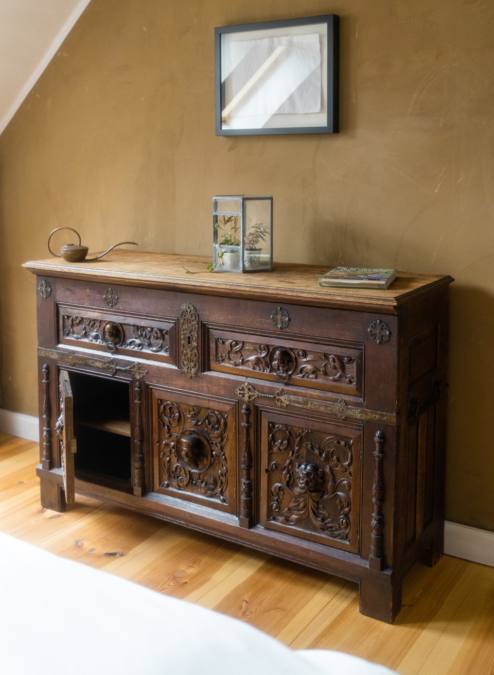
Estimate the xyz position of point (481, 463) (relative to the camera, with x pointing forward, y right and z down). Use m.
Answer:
(2.35, 0.79, 0.42)

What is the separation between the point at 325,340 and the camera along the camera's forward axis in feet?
6.70

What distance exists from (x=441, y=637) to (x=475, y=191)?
4.42 ft

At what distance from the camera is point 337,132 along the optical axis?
240cm

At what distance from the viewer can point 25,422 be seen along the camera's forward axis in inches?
140

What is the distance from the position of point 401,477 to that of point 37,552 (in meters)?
1.16

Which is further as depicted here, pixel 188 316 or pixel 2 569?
pixel 188 316

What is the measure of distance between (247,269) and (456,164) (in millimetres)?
747

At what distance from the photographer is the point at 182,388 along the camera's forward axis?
236 cm

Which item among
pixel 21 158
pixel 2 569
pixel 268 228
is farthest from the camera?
pixel 21 158

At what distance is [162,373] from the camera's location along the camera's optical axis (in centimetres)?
240

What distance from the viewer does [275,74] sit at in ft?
8.13

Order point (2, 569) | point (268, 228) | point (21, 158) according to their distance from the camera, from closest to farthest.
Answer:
point (2, 569), point (268, 228), point (21, 158)

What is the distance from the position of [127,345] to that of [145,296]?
214mm

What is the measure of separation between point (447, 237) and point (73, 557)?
5.47 feet

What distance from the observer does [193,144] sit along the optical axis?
9.00 ft

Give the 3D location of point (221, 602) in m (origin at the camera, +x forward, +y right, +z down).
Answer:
(2.17, -0.08, 0.82)

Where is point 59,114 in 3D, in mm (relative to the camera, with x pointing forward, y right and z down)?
(3107, -836, -996)

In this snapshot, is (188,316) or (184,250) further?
(184,250)

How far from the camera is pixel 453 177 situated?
2232 millimetres

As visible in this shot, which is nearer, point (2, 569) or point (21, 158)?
point (2, 569)

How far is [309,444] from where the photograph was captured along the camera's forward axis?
2.15 meters

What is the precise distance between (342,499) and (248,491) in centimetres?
32
